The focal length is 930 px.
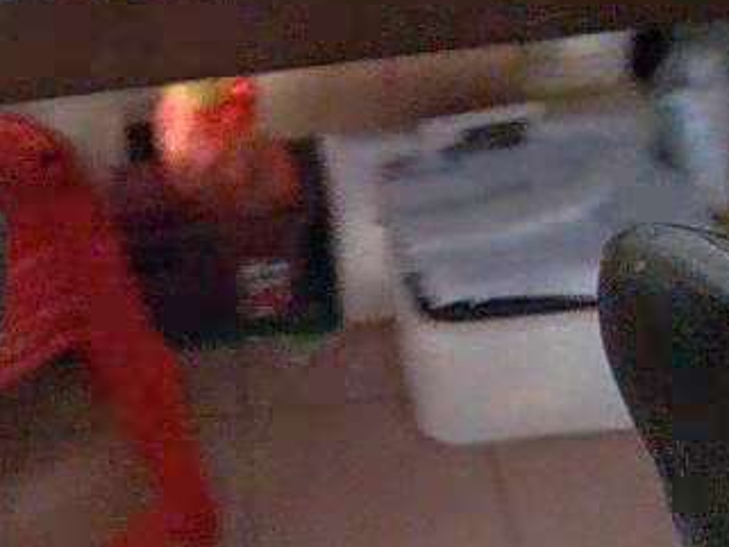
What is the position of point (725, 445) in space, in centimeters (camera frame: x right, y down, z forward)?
(3.1, 1.5, 8.6)

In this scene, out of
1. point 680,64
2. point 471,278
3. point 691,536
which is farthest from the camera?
point 680,64

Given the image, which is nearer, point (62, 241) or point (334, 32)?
point (334, 32)

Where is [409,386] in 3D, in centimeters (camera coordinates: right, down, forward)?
(4.8, 12.5, 105.8)

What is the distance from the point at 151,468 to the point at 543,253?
0.441 meters

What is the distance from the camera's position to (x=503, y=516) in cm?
101.2

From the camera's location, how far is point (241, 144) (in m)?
1.082

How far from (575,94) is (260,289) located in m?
0.464

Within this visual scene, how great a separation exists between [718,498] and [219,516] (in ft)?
3.211

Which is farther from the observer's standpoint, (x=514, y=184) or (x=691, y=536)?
(x=514, y=184)

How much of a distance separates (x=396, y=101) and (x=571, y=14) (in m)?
0.525

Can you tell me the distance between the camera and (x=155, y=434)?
857 mm

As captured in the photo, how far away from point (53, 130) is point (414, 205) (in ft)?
1.290

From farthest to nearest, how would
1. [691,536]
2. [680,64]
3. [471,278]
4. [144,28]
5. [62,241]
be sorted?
[680,64], [471,278], [62,241], [144,28], [691,536]

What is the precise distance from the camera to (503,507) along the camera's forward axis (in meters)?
1.022

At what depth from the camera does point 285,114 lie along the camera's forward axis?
3.410 feet

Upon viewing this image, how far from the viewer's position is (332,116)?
1041mm

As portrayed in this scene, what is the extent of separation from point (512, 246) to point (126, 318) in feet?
1.300

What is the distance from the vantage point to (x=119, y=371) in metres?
0.805

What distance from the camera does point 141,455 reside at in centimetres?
86.8

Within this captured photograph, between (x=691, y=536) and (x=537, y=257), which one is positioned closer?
(x=691, y=536)

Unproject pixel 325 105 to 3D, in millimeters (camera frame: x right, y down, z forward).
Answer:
(-44, -190, 1032)

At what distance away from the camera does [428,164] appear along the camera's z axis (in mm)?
1049
